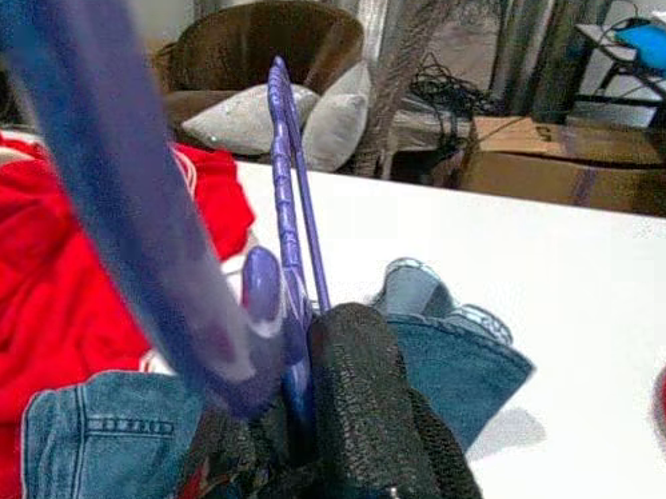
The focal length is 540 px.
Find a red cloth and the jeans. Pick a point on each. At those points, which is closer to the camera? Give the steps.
Red cloth: pixel (27, 316), depth: about 37.8 cm
Jeans: pixel (463, 366), depth: about 34.2 cm
Compare the depths: 34.2 < 37.8
Answer: jeans
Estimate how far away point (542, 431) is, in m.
0.367
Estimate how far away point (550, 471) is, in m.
0.342
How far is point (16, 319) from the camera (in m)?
0.378
